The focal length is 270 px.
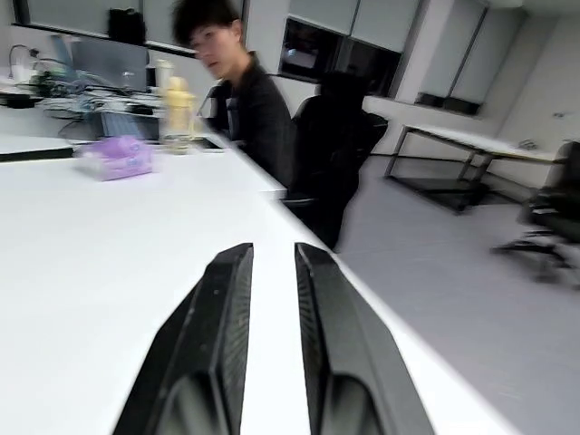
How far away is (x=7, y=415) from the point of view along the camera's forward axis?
0.19m

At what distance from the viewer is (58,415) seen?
19.8 cm

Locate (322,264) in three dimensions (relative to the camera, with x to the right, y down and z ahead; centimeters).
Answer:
(1.1, 0.9, 7.7)

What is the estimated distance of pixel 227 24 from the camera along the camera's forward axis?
2.644 feet

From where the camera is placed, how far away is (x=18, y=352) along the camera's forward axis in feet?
0.76

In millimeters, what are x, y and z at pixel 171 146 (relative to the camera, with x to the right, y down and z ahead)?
(-287, -221, 704)

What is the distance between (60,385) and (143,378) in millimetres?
239

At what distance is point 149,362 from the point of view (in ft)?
0.19

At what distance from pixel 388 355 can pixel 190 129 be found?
0.76m

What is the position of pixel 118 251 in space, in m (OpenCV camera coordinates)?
(-0.216, 0.024, 0.360)

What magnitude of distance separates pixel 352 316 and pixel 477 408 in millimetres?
282

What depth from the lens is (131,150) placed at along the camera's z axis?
20.60 inches

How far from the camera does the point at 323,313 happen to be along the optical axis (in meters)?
0.06

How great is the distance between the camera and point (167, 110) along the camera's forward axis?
0.65 m

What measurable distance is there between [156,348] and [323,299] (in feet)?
0.12

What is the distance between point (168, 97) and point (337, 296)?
70.4cm

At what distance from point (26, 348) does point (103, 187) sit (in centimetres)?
33.9

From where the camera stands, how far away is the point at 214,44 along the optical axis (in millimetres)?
800
